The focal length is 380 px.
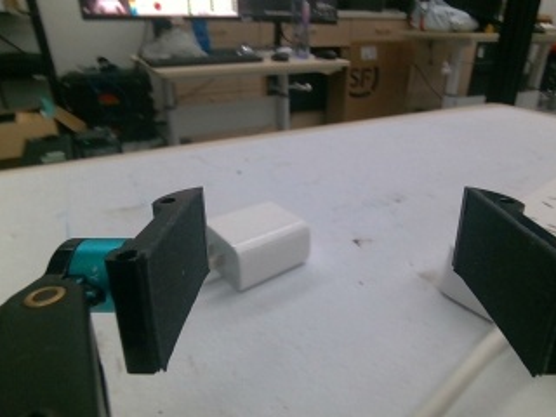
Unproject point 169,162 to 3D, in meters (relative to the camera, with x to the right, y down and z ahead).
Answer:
(-0.109, -0.047, 0.387)

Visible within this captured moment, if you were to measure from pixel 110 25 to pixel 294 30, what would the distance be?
1641 millimetres

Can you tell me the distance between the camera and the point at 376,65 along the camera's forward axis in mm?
2532

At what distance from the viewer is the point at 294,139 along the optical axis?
451mm

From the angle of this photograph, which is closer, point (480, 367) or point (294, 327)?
point (480, 367)

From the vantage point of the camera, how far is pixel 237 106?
76.31 inches

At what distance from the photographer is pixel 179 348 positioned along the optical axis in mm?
173

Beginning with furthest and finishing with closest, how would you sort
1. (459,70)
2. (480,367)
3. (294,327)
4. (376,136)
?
1. (459,70)
2. (376,136)
3. (294,327)
4. (480,367)

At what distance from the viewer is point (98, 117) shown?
2.46 metres

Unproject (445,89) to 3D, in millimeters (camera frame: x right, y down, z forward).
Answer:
(1008, -714, 2197)

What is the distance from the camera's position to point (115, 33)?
8.644 ft

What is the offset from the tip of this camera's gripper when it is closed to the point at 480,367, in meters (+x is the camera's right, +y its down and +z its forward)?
(0.064, 0.057, 0.033)

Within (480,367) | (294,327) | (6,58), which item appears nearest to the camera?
(480,367)

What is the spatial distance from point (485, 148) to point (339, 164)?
0.605 ft

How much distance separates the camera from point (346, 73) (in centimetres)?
247.9

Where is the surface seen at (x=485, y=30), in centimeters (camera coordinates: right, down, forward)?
(117.2, -100.5, 204.3)

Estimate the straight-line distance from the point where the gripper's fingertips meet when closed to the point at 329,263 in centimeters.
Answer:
12.0

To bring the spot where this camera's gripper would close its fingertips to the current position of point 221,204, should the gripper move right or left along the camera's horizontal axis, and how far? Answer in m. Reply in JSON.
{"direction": "left", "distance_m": 0.061}

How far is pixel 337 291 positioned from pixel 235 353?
6.6 cm

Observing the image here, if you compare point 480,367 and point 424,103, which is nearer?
point 480,367

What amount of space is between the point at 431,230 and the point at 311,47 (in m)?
2.48

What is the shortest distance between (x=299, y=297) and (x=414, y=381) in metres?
0.07

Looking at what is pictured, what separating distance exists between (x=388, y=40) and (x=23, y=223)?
8.758ft

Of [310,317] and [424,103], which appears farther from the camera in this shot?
[424,103]

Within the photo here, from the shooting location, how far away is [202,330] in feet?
0.60

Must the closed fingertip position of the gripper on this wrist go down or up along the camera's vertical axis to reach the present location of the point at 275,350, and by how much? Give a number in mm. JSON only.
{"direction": "down", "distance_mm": 58}

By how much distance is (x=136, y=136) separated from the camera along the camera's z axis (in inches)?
101.08
